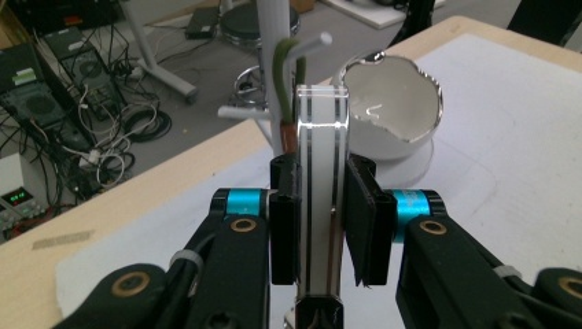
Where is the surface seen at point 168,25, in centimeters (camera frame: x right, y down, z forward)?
(-90.7, -102.7, 218.2)

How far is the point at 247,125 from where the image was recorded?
0.474 m

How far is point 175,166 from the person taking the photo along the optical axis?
0.422 metres

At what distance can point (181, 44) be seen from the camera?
1.973m

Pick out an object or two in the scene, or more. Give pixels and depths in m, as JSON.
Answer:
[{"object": "spoon", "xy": [321, 199], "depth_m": 0.090}]

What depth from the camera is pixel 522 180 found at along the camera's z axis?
0.361 metres

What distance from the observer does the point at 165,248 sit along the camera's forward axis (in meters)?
0.319

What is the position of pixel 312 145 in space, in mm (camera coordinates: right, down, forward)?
(6, -6, 91)

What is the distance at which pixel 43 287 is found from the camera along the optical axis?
31.3 cm

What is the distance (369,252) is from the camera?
75 millimetres

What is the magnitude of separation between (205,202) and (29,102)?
47.44 inches

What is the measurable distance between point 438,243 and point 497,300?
0.054 feet

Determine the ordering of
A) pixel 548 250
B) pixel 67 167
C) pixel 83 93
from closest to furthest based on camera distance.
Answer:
pixel 548 250
pixel 67 167
pixel 83 93

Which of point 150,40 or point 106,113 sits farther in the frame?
point 150,40

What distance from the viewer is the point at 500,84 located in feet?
1.618

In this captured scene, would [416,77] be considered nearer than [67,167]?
Yes

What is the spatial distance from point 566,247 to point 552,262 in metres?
0.027

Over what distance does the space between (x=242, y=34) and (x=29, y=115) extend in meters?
0.885
